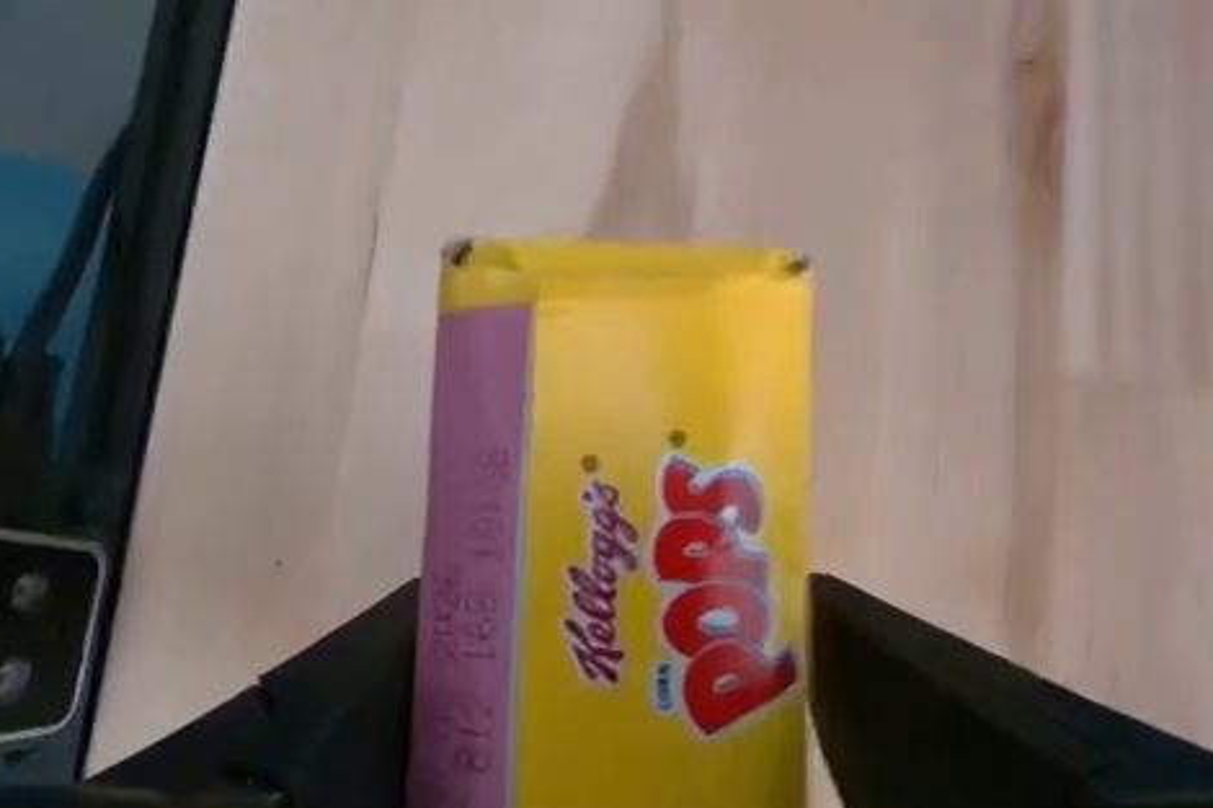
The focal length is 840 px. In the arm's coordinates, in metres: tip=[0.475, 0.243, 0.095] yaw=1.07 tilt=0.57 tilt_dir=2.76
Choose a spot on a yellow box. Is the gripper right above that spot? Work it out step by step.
Yellow box: pixel (602, 791)
Going straight down, the gripper lands at: (634, 606)
Gap right in the image ≈ -0.003 m
Gap up in the image ≈ -0.018 m
Image right, in the arm's axes = (cos(yaw), sin(yaw)) = (cos(1.07), sin(1.07)) = (0.480, 0.877)
Image up, in the arm's axes = (-sin(yaw), cos(yaw)) = (-0.877, 0.480)
Move = gap right × image right + gap up × image up = -0.003 × (0.480, 0.877) + (-0.018) × (-0.877, 0.480) = (0.014, -0.011) m
New position = tip + move = (0.475, 0.243) + (0.014, -0.011) = (0.489, 0.232) m
Length of the move = √(0.014² + (-0.011)²) = 0.018 m
Lined up (within 0.02 m)? 0.018 < 0.02, so yes
